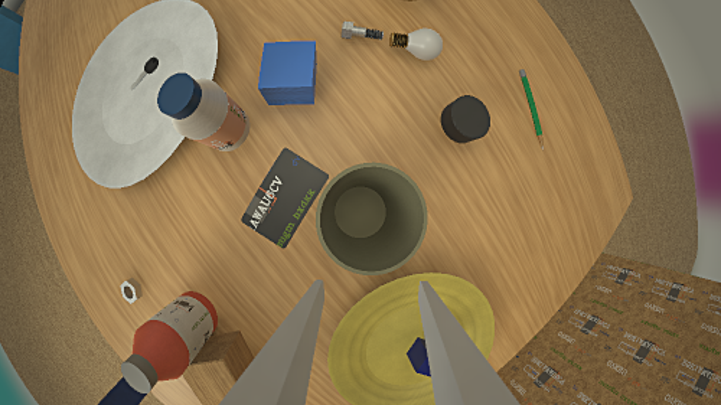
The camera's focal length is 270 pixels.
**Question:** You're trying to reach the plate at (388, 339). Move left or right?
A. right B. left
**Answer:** A.

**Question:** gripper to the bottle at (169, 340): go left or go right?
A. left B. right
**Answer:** A.

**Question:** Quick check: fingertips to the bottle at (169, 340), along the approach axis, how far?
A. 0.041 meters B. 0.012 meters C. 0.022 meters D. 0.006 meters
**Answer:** C.

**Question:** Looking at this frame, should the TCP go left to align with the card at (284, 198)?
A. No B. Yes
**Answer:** B.

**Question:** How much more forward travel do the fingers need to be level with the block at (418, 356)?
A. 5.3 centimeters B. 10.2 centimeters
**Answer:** B.

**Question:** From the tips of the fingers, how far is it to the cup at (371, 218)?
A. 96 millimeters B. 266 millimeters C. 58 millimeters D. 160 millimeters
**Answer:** D.

